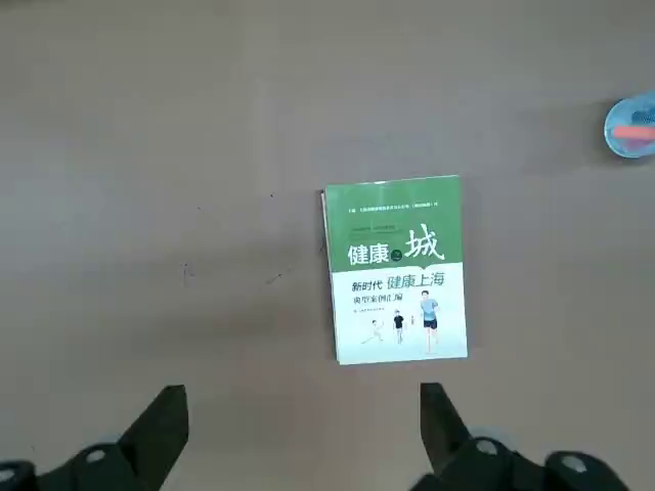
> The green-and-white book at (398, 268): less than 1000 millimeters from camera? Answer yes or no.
yes
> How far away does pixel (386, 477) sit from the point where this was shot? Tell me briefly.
Estimated at 590 millimeters.
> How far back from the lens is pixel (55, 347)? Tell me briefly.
About 570 millimeters.
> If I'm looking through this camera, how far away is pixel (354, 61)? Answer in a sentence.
It's 534 millimeters away.
